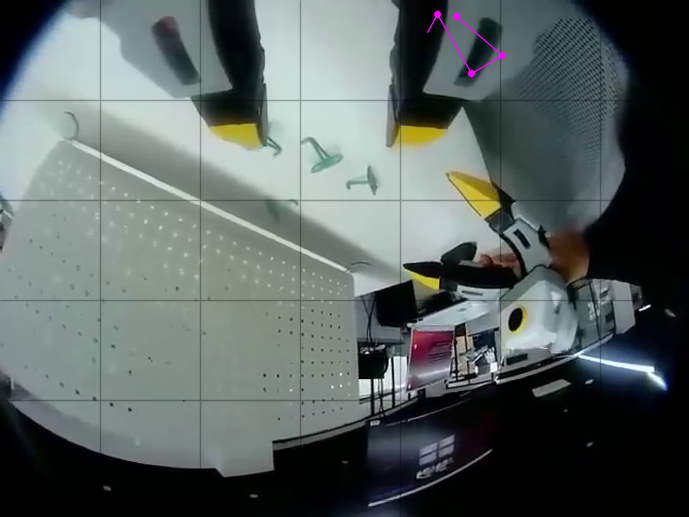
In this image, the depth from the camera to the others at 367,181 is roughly 30.5cm.
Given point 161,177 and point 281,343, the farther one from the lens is point 281,343.
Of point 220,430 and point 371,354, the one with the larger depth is point 371,354.
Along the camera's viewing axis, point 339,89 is 18.9cm out.
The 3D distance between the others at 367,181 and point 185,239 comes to 28.0cm.
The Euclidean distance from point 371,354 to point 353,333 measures 258.8cm.
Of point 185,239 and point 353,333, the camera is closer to point 185,239.
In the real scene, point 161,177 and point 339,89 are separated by 28.8cm, point to point.
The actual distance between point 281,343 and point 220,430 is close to 18.4cm.
